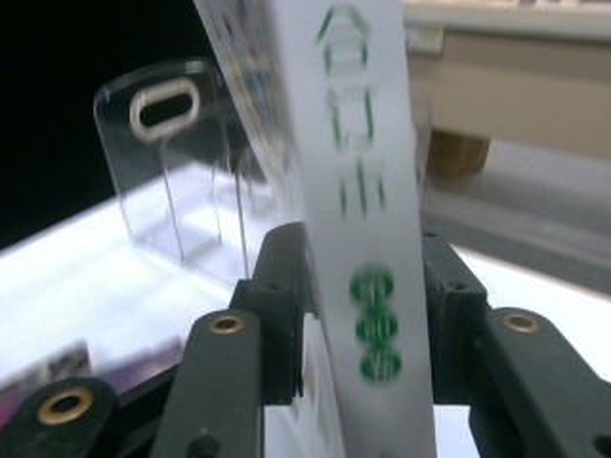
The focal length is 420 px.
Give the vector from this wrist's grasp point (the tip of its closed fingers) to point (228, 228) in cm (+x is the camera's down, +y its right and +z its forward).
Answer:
(-0.8, -8.9, 31.2)

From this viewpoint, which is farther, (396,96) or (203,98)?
(203,98)

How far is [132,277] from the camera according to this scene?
367 mm

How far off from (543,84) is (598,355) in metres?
1.25

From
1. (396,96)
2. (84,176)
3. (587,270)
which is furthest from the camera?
(587,270)

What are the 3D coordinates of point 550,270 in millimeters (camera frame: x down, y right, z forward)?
(137, 822, 1369)

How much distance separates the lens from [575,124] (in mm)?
1278

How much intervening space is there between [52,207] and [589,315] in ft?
3.99

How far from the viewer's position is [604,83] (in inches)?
46.46

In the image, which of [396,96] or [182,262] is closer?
[396,96]

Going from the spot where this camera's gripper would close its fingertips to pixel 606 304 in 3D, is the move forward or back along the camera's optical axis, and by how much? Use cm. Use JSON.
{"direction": "forward", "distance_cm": 20.9}

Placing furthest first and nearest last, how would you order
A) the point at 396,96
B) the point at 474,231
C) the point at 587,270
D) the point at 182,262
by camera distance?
the point at 474,231
the point at 587,270
the point at 182,262
the point at 396,96

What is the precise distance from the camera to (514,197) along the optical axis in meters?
1.77

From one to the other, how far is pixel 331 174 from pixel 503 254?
154.6 centimetres

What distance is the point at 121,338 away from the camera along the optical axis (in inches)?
12.16

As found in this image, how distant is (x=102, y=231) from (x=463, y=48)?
130.7cm

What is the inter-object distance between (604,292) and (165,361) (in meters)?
1.45

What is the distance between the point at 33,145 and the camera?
103.4cm

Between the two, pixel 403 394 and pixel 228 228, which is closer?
pixel 403 394

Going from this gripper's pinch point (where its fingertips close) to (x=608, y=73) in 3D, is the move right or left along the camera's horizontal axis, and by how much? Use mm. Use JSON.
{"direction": "right", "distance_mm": 854}

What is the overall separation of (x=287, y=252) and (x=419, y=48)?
152.1 centimetres

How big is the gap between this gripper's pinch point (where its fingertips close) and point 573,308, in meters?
0.29

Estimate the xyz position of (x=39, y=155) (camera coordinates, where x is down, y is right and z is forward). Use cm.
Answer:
(-18.6, -67.1, 105.2)

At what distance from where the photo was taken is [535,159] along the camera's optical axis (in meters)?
2.06

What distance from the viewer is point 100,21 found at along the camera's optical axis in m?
1.08

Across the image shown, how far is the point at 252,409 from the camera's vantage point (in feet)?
0.17

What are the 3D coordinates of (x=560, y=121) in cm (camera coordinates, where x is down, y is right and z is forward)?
(-34.3, 80.9, 129.6)
